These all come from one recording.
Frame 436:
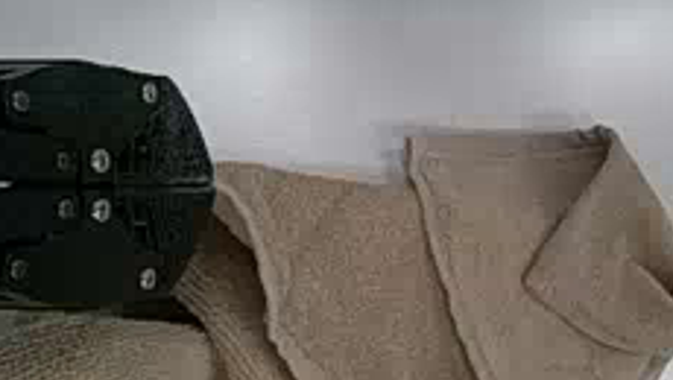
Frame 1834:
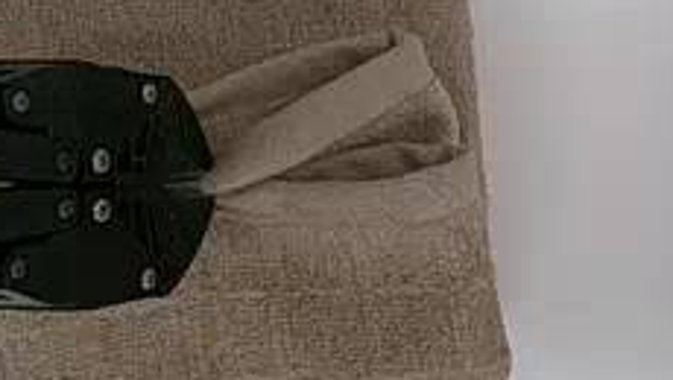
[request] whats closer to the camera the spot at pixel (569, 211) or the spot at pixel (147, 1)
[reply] the spot at pixel (147, 1)
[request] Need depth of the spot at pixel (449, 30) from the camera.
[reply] 9.5 in
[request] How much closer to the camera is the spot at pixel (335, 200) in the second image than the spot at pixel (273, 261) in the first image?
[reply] 1.5 in
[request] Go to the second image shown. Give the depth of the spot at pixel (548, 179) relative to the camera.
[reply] 10.7 in
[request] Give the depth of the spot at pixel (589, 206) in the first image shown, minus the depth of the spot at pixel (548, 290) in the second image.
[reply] 3.6 in
